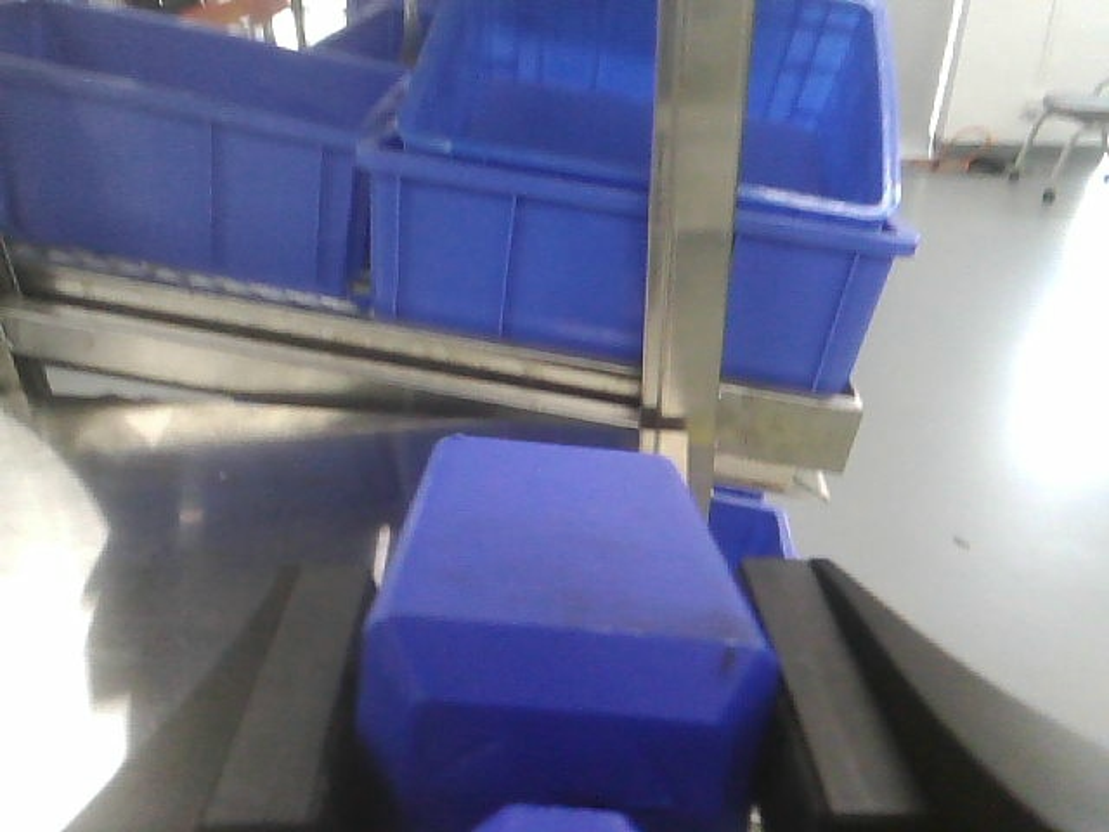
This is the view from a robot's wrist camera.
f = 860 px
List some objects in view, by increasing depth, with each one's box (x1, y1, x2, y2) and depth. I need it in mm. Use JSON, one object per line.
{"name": "blue plastic bin", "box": [360, 147, 917, 393], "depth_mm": 743}
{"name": "metal shelf rack", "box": [0, 0, 861, 506], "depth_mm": 763}
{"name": "blue plastic bin", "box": [0, 2, 400, 296], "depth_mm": 771}
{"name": "blue plastic bin", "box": [399, 0, 899, 225], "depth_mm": 969}
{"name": "blue plastic bin", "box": [312, 0, 431, 62], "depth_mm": 1225}

